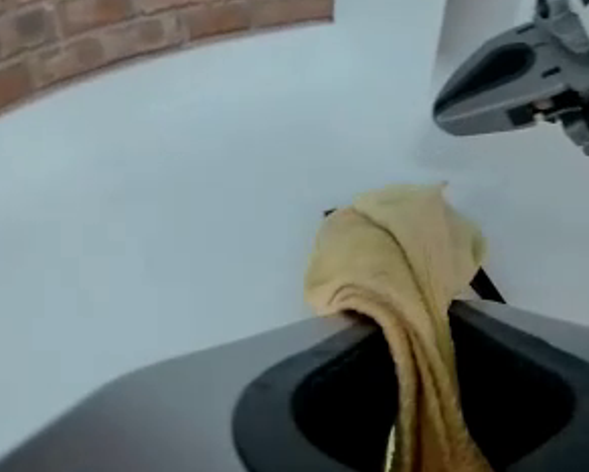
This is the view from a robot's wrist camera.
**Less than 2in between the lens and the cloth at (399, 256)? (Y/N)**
N.

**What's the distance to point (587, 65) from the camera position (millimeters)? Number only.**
100

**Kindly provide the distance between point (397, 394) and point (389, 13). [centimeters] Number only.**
46.1

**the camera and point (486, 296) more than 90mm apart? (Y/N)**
Y.

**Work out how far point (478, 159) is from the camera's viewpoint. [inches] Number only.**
12.5

